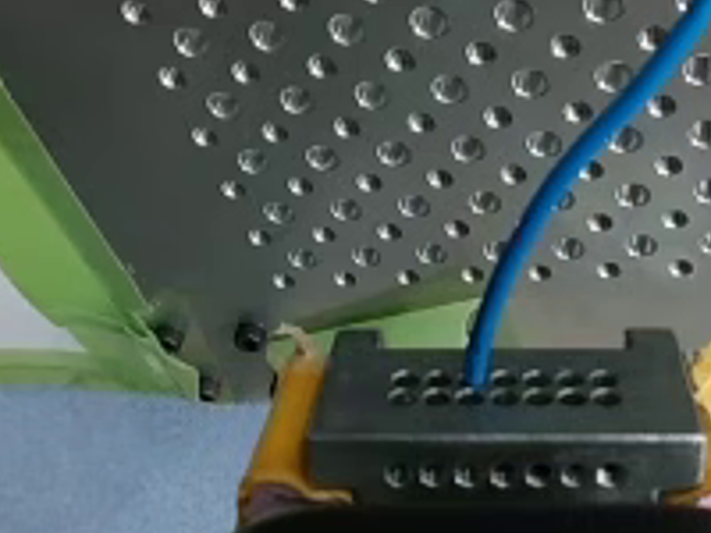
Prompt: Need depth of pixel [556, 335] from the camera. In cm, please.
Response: 32.7

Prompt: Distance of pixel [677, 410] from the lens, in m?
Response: 0.106

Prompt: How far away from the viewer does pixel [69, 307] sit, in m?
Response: 0.368

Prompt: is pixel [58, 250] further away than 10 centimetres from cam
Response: Yes

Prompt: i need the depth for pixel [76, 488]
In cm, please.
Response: 48.3

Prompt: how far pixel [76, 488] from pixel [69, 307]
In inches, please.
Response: 5.7

